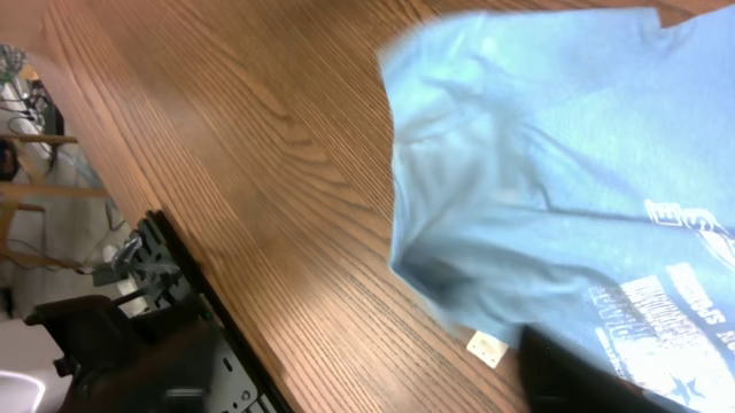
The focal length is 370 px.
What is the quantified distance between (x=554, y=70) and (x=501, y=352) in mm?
226

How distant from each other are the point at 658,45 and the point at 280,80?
1.054 ft

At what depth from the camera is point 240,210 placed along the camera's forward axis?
16.06 inches

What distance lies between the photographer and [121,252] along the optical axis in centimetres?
45.9

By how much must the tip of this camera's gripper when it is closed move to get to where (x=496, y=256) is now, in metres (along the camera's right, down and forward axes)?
(0.108, 0.007, 0.206)

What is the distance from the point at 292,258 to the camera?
380 millimetres

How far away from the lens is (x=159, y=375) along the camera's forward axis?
0.067 metres

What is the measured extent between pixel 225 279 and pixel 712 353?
0.423m

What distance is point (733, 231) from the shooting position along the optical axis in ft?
0.794

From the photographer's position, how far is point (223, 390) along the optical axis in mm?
387

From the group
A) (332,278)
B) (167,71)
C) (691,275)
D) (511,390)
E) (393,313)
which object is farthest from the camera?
(167,71)

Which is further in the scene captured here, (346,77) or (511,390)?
(346,77)

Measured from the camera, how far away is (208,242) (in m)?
0.427

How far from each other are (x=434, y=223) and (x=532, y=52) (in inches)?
6.18

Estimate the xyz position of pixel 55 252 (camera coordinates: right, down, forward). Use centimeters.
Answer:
(-171.8, 26.8, 205.4)

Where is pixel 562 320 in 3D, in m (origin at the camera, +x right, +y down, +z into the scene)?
(0.151, 0.088, 0.282)

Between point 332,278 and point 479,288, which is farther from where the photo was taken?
point 332,278

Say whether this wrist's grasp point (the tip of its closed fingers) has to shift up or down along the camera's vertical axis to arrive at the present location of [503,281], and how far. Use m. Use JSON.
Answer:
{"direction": "down", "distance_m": 0.027}

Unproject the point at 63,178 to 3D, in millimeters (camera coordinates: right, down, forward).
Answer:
(-1577, -139, 1936)

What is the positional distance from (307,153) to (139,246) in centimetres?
24.6

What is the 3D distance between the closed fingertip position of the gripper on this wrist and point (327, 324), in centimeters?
28.3

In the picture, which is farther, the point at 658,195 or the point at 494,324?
the point at 494,324

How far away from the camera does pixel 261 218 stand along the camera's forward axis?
39.7cm

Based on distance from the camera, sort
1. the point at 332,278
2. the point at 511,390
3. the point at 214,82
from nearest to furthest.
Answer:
the point at 511,390 < the point at 332,278 < the point at 214,82

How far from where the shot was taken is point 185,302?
15.92 inches

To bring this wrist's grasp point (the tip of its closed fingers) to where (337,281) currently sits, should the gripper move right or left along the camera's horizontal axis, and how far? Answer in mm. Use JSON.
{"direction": "left", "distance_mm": 26}

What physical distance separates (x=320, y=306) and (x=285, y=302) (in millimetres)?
42
